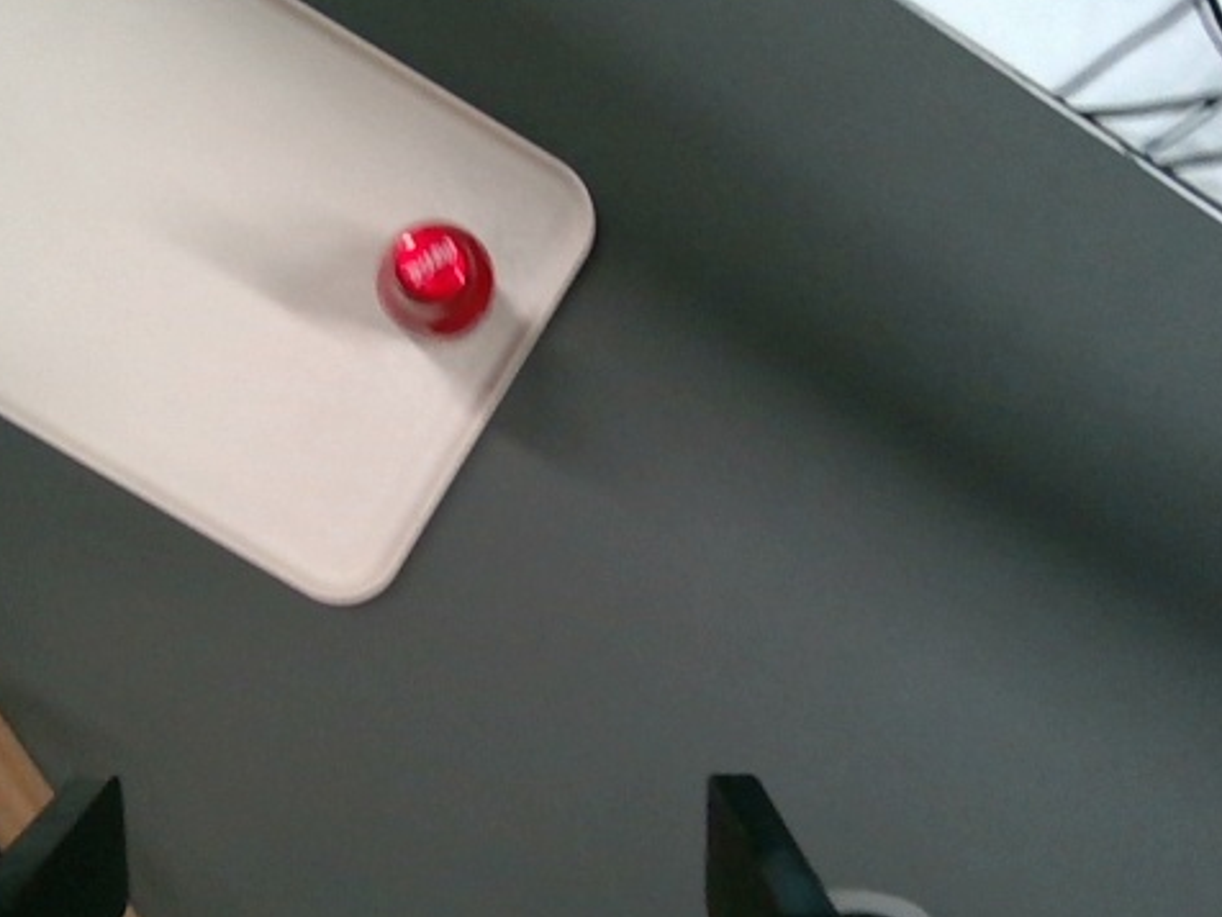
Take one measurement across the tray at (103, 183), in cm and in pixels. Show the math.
Real size ≈ 26.9 cm
Edges: (47, 438), (300, 6)
Apparent size = √((300 - 47)² + (438 - 6)²) = 501 px
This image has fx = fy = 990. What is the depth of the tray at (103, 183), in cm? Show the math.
Distance = focal length · real size / apparent size = 990 · 26.9 / 501 = 53.2 cm
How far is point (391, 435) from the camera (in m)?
0.545
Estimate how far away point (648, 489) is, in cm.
55.5
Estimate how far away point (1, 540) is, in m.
0.545
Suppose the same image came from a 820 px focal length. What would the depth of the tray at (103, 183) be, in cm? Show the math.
Distance = focal length · real size / apparent size = 820 · 26.9 / 501 = 44.0 cm
